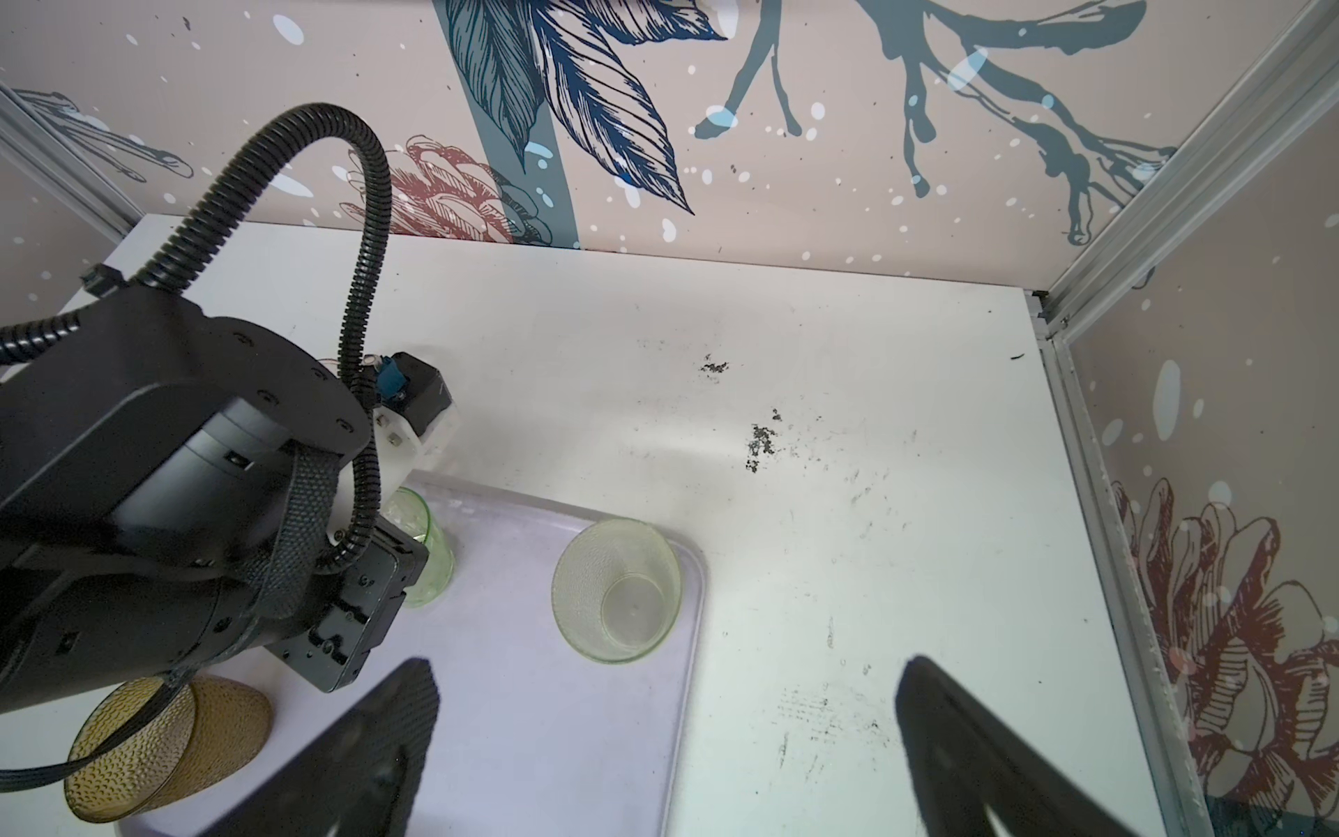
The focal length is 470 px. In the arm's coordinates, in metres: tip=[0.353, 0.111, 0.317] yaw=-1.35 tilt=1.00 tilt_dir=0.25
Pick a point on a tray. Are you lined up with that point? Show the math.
Tray: pixel (555, 736)
Where the gripper would land, going straight down: (683, 697)
Gap right in the image ≈ -0.095 m
Gap up in the image ≈ -0.023 m
Image right, in the arm's axes = (cos(yaw), sin(yaw)) = (cos(-1.35), sin(-1.35)) = (0.219, -0.976)
Image up, in the arm's axes = (-sin(yaw), cos(yaw)) = (0.976, 0.219)
Move = gap right · image right + gap up · image up = -0.095 · (0.219, -0.976) + (-0.023) · (0.976, 0.219) = (-0.043, 0.088) m
New position = tip + move = (0.353, 0.111) + (-0.043, 0.088) = (0.310, 0.199) m
Distance to move = √((-0.043)² + 0.088²) = 0.098 m
Lined up (within 0.02 m)? 0.098 ≥ 0.02, so no
